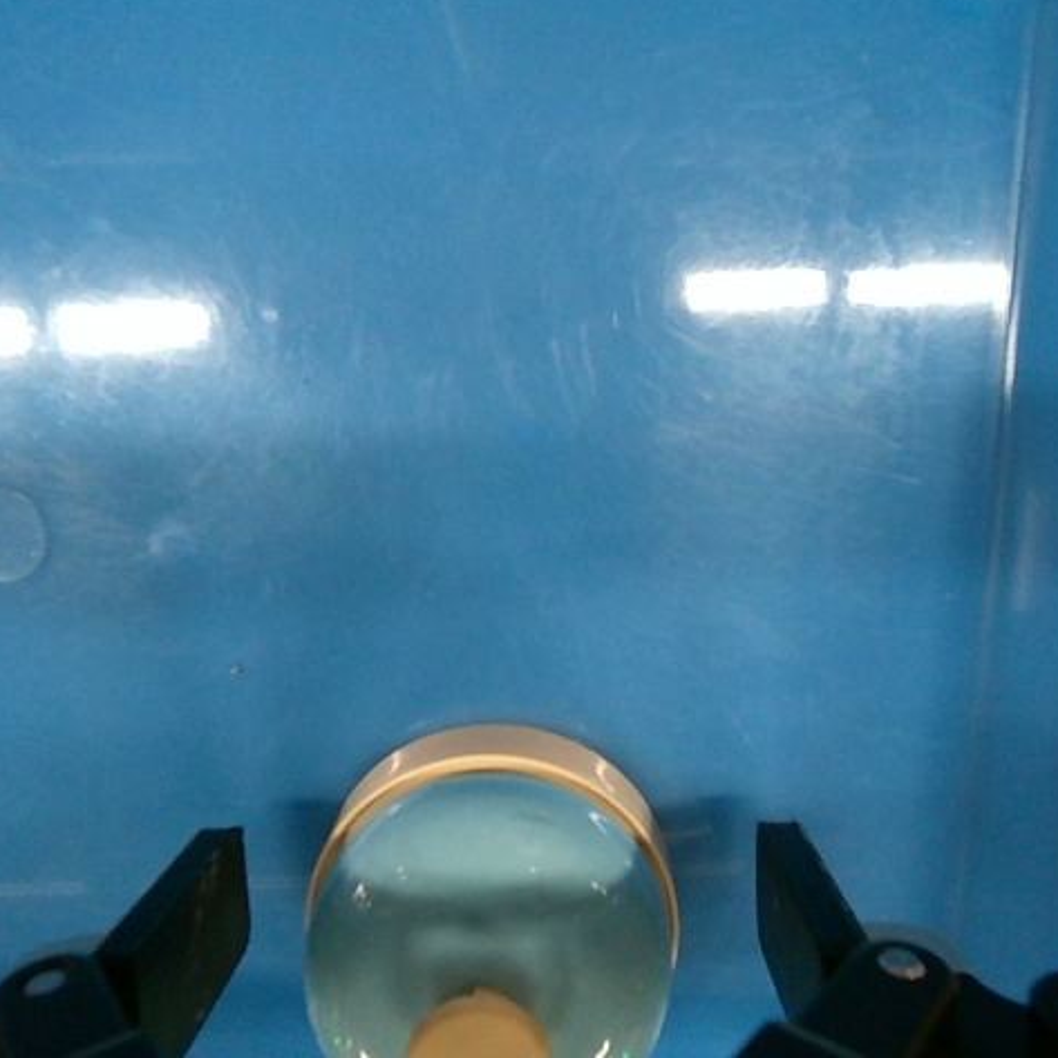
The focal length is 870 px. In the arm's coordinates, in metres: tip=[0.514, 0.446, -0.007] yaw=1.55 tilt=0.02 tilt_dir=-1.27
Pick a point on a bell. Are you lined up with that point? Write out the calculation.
Bell: at (493, 880)
Spot straight below the gripper: (500, 839)
Gap right in the image ~ 0.002 m
Gap up in the image ~ 0.011 m, ignoring height (the point only appears below the landing spot because of the viewpoint)
Image right, in the arm's axes = (cos(yaw), sin(yaw)) = (cos(1.55), sin(1.55)) = (0.021, 1.000)
Image up, in the arm's axes = (-sin(yaw), cos(yaw)) = (-1.000, 0.021)
Move = gap right * image right + gap up * image up = 0.002 * (0.021, 1.000) + 0.011 * (-1.000, 0.021) = (-0.011, 0.002) m
New position = tip + move = (0.514, 0.446) + (-0.011, 0.002) = (0.503, 0.448) m
Distance to move = sqrt((-0.011)**2 + 0.002**2) = 0.011 m
Lined up (within 0.02 m)? 0.011 < 0.02, so yes
